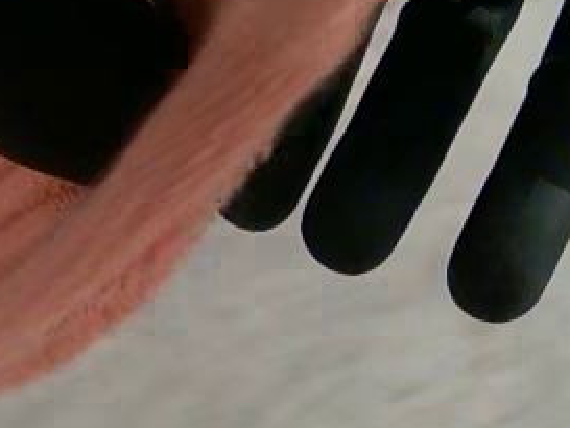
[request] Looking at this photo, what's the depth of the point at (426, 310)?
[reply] 574 millimeters
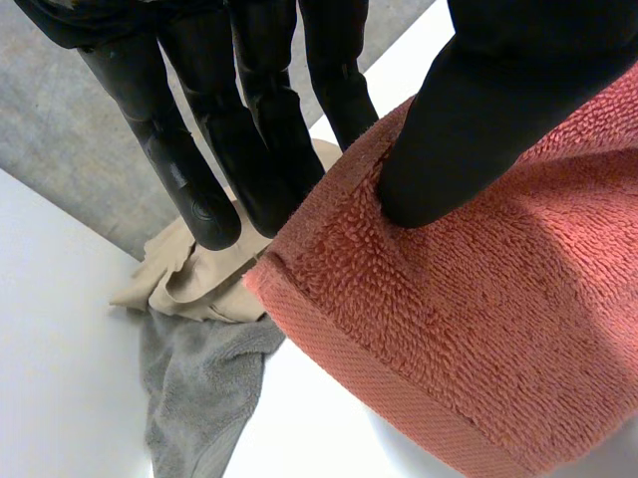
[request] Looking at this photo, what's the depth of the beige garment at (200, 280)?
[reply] 394 millimeters
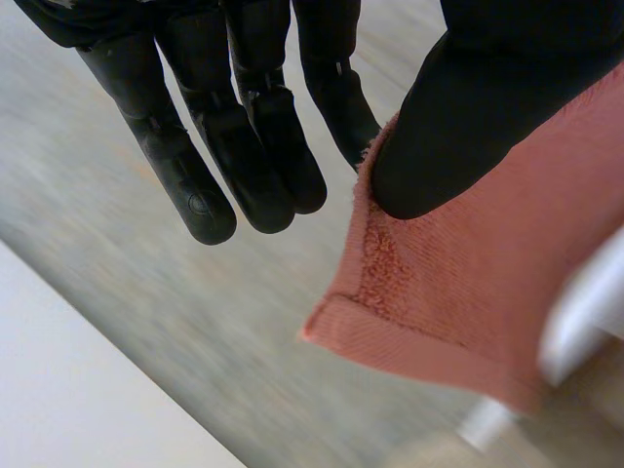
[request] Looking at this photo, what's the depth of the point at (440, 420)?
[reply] 524 millimeters
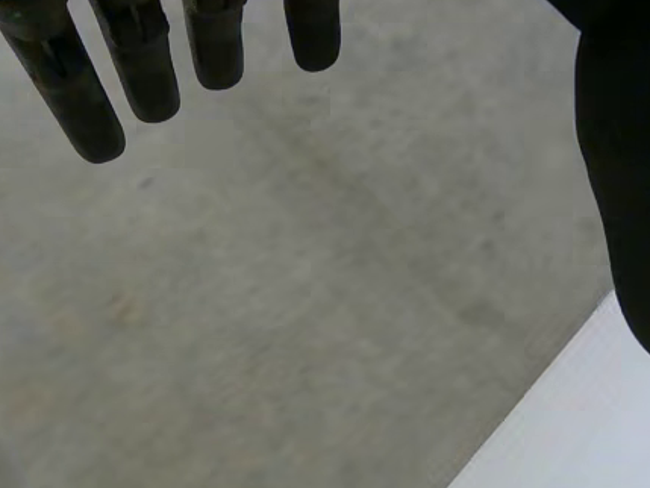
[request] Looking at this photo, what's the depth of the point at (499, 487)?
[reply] 564 millimeters
